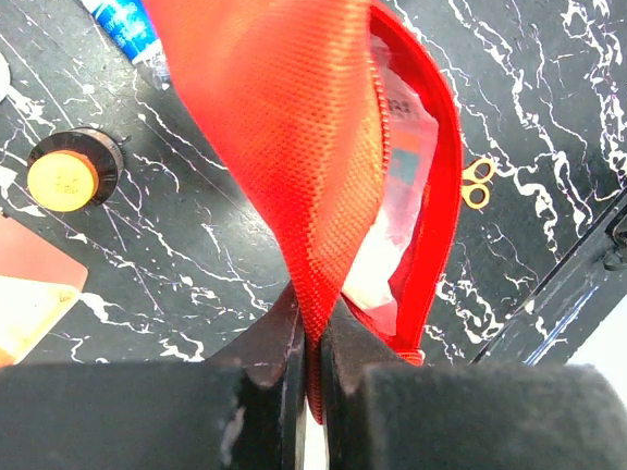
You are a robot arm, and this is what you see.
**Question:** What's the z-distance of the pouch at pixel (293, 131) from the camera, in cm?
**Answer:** 7.4 cm

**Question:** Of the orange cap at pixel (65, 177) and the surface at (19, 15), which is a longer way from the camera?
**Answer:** the surface at (19, 15)

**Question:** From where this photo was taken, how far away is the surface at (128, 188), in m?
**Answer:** 0.307 m

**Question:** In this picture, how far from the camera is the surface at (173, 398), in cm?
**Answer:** 3.2 cm

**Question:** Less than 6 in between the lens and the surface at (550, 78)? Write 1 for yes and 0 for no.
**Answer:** 0

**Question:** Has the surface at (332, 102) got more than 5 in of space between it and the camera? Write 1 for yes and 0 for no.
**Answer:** 0

